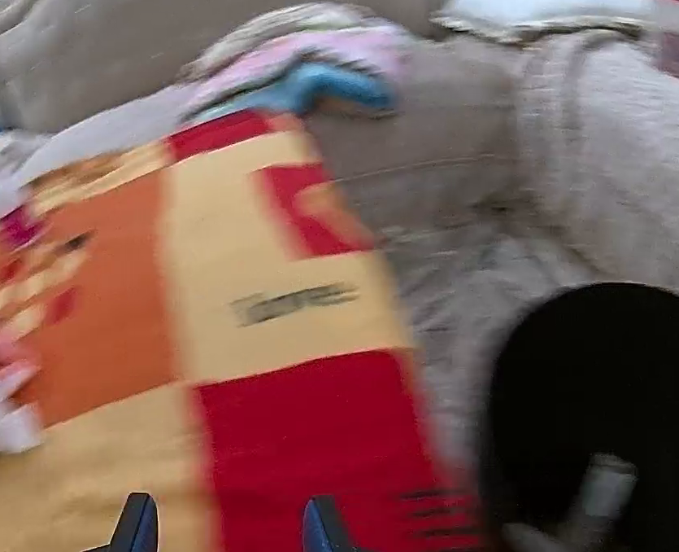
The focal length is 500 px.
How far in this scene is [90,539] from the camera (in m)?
0.163

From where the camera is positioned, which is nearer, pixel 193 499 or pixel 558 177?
pixel 193 499

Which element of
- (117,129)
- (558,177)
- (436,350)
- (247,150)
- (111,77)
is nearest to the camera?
(247,150)

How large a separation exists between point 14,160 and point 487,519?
1.496m

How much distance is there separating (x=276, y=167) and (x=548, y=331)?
0.887ft

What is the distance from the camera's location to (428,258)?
1.146m

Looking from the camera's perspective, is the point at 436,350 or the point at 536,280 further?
the point at 536,280

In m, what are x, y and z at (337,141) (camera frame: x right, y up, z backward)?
(0.006, 0.291, -1.062)

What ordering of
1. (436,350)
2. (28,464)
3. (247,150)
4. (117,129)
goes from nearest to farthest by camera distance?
(28,464), (247,150), (436,350), (117,129)

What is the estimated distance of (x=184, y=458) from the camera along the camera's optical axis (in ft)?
0.623

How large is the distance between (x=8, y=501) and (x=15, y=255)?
0.320 m

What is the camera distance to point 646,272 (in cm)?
75.7

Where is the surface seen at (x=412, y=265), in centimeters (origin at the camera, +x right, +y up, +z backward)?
(16.6, 2.6, -113.5)

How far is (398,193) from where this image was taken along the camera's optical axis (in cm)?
114.8

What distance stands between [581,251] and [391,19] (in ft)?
3.256

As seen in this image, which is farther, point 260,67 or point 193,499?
point 260,67

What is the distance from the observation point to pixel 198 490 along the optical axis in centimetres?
17.7

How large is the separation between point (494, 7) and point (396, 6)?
1.179 feet

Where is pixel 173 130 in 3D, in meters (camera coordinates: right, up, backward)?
(-0.347, 0.335, -1.045)

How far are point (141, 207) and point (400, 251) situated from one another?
2.689ft

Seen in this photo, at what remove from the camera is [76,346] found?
27.5cm

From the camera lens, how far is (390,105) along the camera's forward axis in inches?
40.15

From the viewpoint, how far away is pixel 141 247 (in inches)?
14.03
